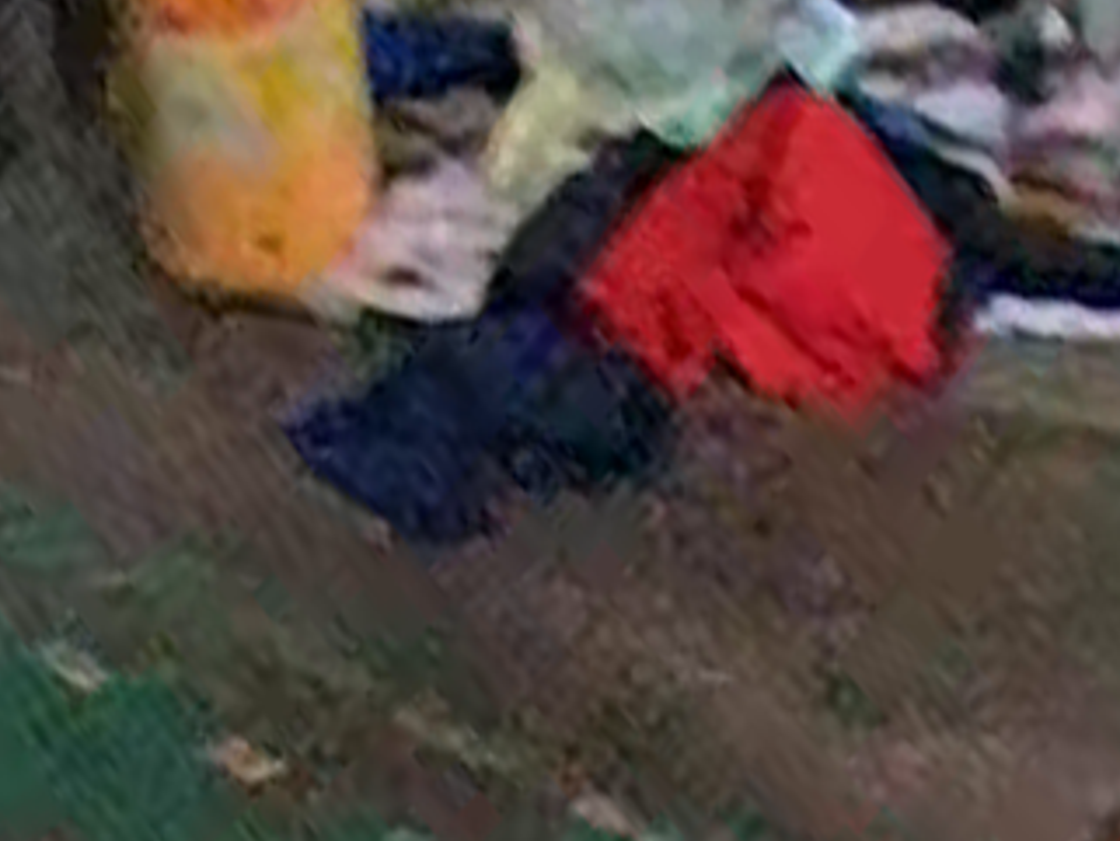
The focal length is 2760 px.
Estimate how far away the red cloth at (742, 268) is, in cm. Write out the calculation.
Opposite edges: (581, 275), (951, 275)
Real span ≈ 13.6 cm
Apparent span = 951 - 581 = 370 px
Depth = focal length × real span / apparent span = 2760 × 13.6 / 370 = 101.4 cm
